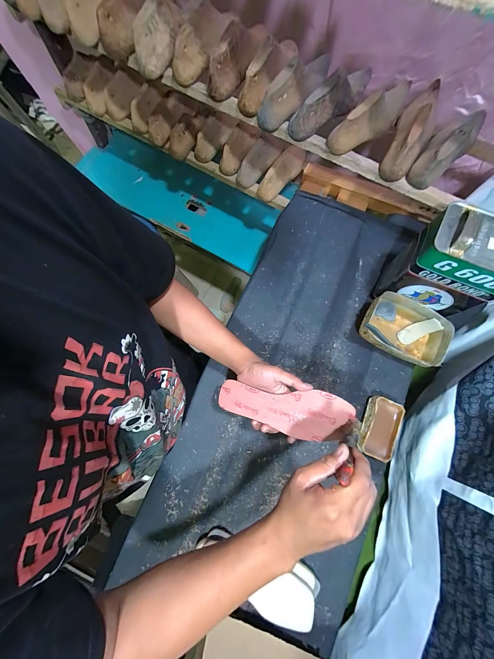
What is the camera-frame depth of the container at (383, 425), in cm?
53.9
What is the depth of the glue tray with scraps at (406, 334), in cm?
57.3
